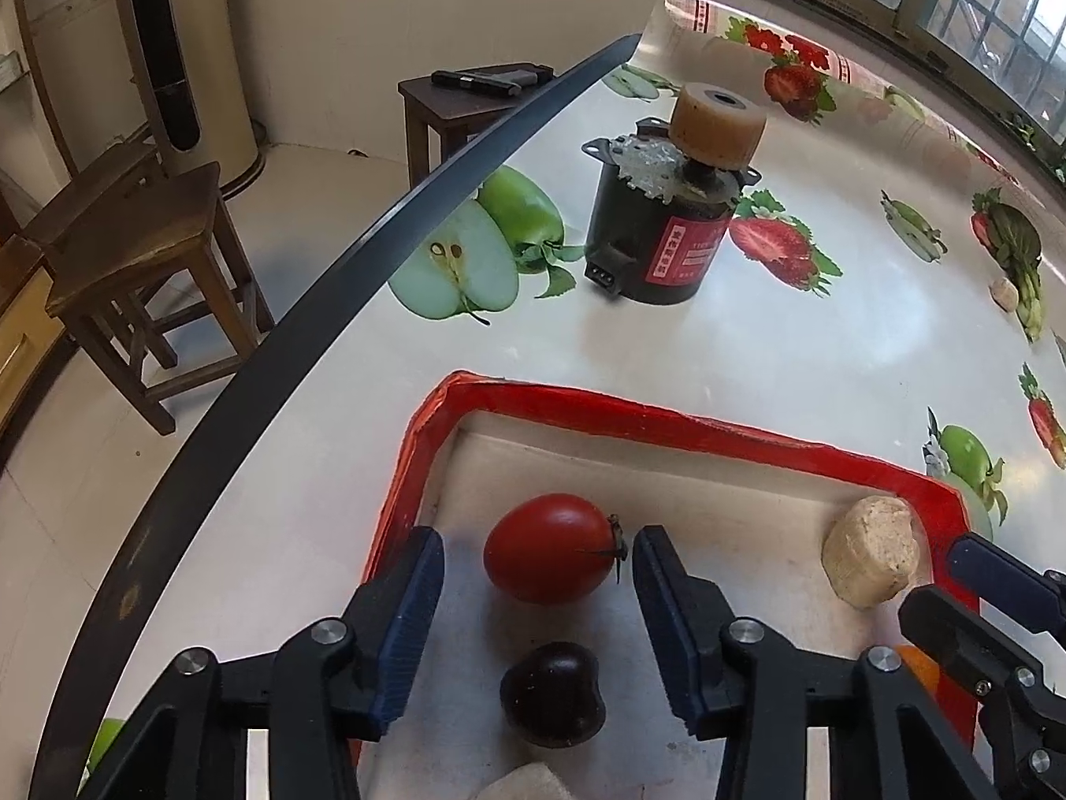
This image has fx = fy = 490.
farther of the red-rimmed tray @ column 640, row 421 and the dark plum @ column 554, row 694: the red-rimmed tray
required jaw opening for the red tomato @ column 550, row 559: 29 mm
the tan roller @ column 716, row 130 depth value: 137 mm
